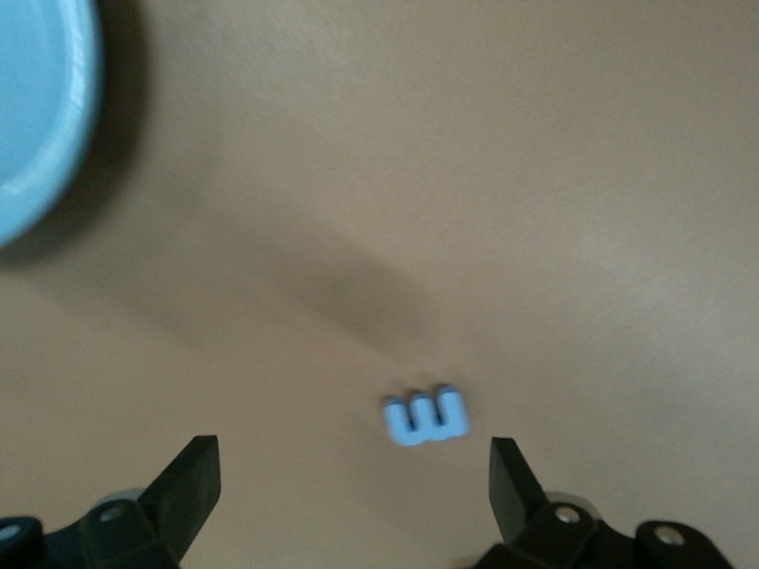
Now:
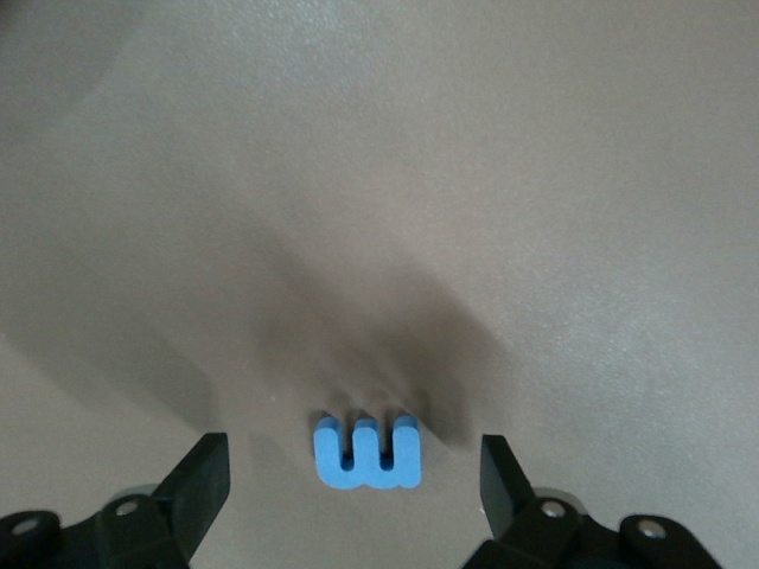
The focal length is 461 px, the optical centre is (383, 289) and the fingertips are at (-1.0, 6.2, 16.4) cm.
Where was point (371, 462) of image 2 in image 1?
[428, 422]
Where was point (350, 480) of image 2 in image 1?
[415, 438]
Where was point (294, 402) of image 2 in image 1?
[366, 389]
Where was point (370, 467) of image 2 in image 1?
[428, 426]
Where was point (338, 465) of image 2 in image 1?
[404, 429]
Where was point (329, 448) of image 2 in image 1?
[395, 419]
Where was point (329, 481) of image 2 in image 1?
[399, 442]
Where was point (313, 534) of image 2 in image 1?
[396, 483]
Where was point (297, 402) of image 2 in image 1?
[367, 389]
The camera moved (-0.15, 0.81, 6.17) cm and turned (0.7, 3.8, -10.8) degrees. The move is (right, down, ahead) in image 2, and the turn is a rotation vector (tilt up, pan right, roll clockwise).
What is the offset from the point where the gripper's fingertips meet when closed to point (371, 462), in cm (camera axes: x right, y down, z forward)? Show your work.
Match in image 1: (428, 422)
Lens distortion: small
Without the rotation = (428, 422) rotated by (-0.7, -3.8, 10.8) degrees = (371, 431)
Shift in y = 431 − 462 = -31 px
Pixels from centre = 431 − 289 = 142 px
Depth = (focal length × move down − pixels from centre × move ahead) ÷ shift = (461 × 0.81 − 142 × 6.17) ÷ (-31) = (373.41 − 876.14) ÷ (-31) = -502.73 ÷ (-31) = 16.2 cm
Right of the camera = (x − centre x) × depth ÷ focal length = (371 − 383) × 16.2 ÷ 461 = -0.4 cm
Down from the camera = (y − centre y) × depth ÷ focal length = (462 − 289) × 16.2 ÷ 461 = 6.1 cm
Offset = (right, down, depth) − fingertips = (-0.4, 6.1, 16.2) − (-1.0, 6.2, 16.4) = (0.6, -0.1, -0.2) cm
Between the fingers? yes
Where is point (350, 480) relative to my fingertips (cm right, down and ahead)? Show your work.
Match in image 1: (415, 438)
Lens distortion: small
Without the rotation = (415, 438) rotated by (-0.7, -3.8, 10.8) degrees = (356, 445)
Shift in y = 445 − 480 = -35 px
Pixels from centre = 445 − 289 = 156 px
Depth = (focal length × move down − pixels from centre × move ahead) ÷ shift = (461 × 0.81 − 156 × 6.17) ÷ (-35) = (373.41 − 962.52) ÷ (-35) = -589.11 ÷ (-35) = 16.8 cm
Right of the camera = (x − centre x) × depth ÷ focal length = (350 − 383) × 16.8 ÷ 461 = -1.2 cm
Down from the camera = (y − centre y) × depth ÷ focal length = (480 − 289) × 16.8 ÷ 461 = 7.0 cm
Offset = (right, down, depth) − fingertips = (-1.2, 7.0, 16.8) − (-1.0, 6.2, 16.4) = (-0.2, 0.8, 0.4) cm
Between the fingers? yes
